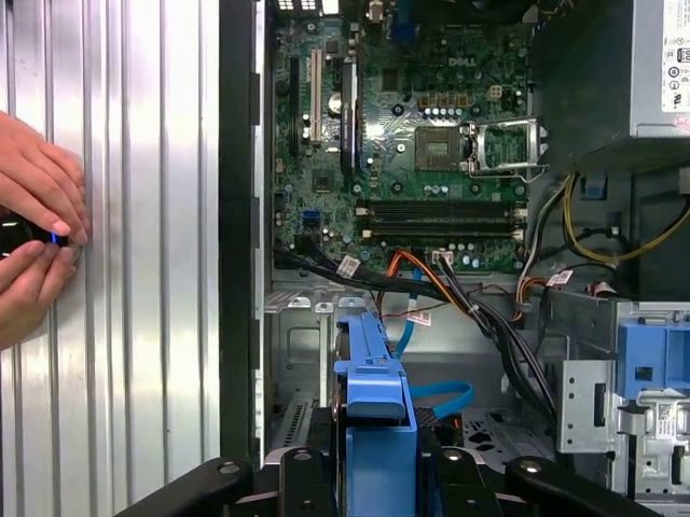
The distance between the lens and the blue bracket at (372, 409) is 12.8 cm.
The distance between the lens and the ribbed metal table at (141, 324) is 44.2 cm.
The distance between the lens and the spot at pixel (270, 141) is 38.9 cm.
